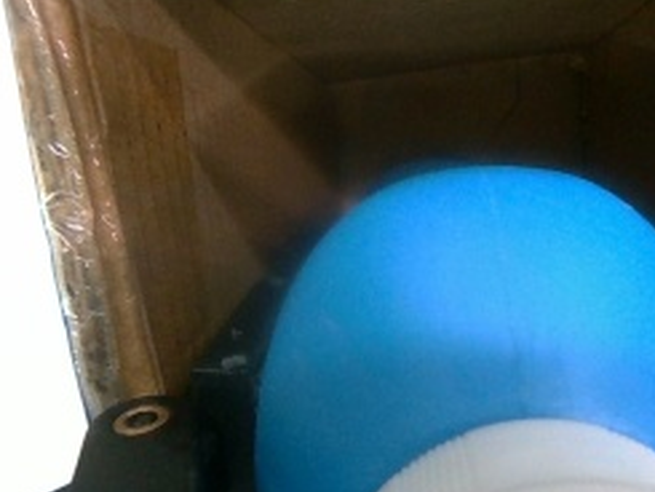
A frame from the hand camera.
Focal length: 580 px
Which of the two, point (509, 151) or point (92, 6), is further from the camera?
Point (509, 151).

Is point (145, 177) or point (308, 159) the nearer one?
Point (145, 177).

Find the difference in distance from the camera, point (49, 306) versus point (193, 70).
Approximately 7 inches.

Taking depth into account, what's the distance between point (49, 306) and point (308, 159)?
Approximately 6 inches.

